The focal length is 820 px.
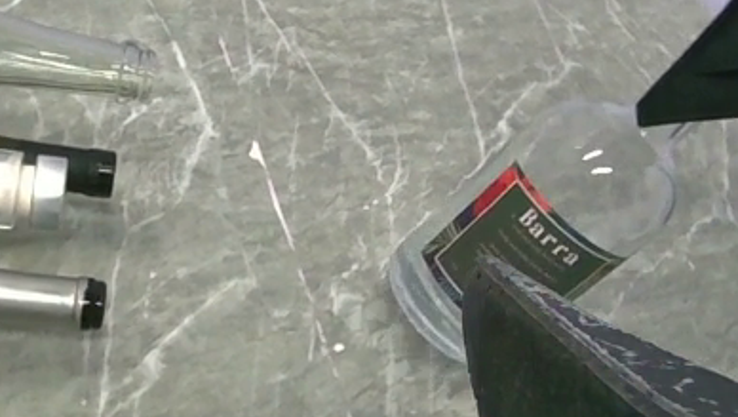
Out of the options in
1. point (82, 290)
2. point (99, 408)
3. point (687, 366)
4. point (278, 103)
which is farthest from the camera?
point (278, 103)

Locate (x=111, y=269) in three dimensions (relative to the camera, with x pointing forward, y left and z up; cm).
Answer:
(50.8, 16.4, -3.9)

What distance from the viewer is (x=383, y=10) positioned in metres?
0.773

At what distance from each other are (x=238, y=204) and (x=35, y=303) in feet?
0.617

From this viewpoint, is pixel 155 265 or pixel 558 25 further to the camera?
pixel 558 25

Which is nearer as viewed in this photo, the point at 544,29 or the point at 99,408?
the point at 99,408

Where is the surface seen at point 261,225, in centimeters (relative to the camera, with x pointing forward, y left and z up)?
(57.2, 7.6, -1.2)

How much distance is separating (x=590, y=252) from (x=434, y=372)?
152 millimetres

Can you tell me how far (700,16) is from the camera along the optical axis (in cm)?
97.0

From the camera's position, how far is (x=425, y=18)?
0.787m

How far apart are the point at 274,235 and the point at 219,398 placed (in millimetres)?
129

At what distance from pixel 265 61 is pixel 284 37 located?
0.135 ft

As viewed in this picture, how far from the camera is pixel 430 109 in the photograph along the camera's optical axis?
2.333ft

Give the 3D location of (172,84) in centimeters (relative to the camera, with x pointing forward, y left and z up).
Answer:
(62.0, 15.3, 9.6)

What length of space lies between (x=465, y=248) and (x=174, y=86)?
276mm

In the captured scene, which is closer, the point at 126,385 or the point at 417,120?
the point at 126,385

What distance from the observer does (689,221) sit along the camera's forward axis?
0.741m

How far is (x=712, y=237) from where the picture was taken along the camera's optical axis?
0.740 meters

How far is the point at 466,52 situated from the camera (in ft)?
2.545

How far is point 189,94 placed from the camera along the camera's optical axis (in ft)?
2.036

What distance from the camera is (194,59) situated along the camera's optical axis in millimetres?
646

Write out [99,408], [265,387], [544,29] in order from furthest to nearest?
[544,29], [265,387], [99,408]

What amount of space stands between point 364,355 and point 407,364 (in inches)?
1.20
